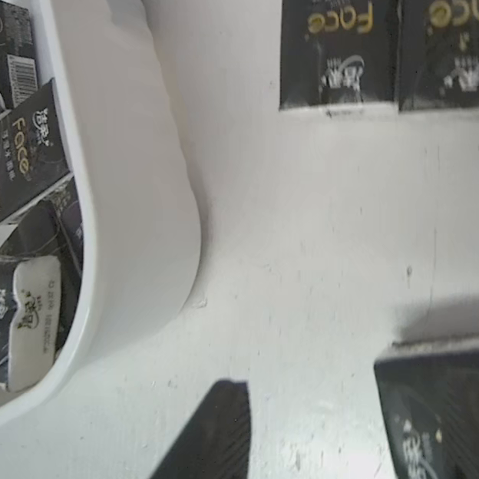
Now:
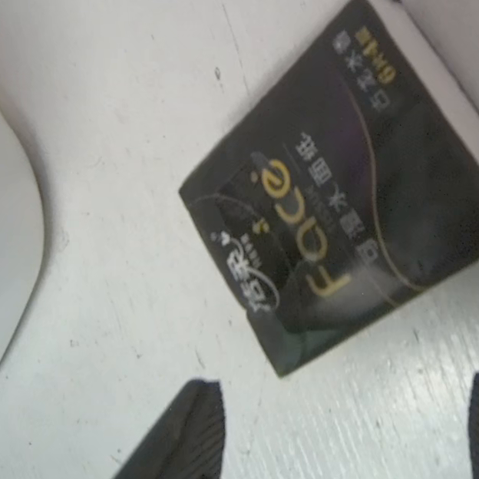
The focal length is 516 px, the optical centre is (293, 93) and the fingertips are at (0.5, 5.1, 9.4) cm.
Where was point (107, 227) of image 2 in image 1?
[251, 317]
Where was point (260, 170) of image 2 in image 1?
[461, 405]
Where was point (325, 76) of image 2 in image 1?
out of view
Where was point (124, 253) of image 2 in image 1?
[260, 346]
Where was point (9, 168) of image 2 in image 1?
[191, 233]
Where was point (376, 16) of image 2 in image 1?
out of view
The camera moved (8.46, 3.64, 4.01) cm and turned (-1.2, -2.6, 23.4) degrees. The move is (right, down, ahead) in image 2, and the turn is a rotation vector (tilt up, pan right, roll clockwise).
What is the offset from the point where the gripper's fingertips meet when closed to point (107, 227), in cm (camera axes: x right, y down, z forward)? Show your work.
Match in image 1: (251, 317)
Lens distortion: small
Corrected for the turn = (251, 317) rotated by (1.2, 2.6, -23.4) degrees = (364, 298)
Parallax in x = 364 - 107 = 257 px
Pixels from centre = 364 - 293 = 71 px
Depth = (focal length × move right - pixels from centre × move ahead) / parallax = (516 × 8.46 - 71 × 4.01) / 257 = (4365.36 - 284.71) / 257 = 4080.65 / 257 = 15.9 cm
Right of the camera ≈ -5.8 cm
Down from the camera ≈ 3.9 cm
From the fingertips = (right, down, depth) - fingertips = (-5.8, 3.9, 15.9) - (0.5, 5.1, 9.4) = (-6.3, -1.2, 6.5) cm
Is that point where the fingertips would close? no
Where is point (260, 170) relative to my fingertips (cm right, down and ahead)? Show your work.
Match in image 1: (461, 405)
Lens distortion: small
Corrected for the turn = (461, 405) rotated by (1.2, 2.6, -23.4) degrees = (595, 300)
Parallax in x = 595 - 260 = 335 px
Pixels from centre = 595 - 293 = 302 px
Depth = (focal length × move right - pixels from centre × move ahead) / parallax = (516 × 8.46 - 302 × 4.01) / 335 = (4365.36 - 1211.02) / 335 = 3154.34 / 335 = 9.4 cm
Right of the camera = (x - centre x) × depth / focal length = (260 - 293) × 9.4 / 516 = -0.6 cm
Down from the camera = (y - centre y) × depth / focal length = (170 - 93) × 9.4 / 516 = 1.4 cm
From the fingertips = (right, down, depth) - fingertips = (-0.6, 1.4, 9.4) - (0.5, 5.1, 9.4) = (-1.1, -3.7, 0.0) cm
Is that point where the fingertips would close? no
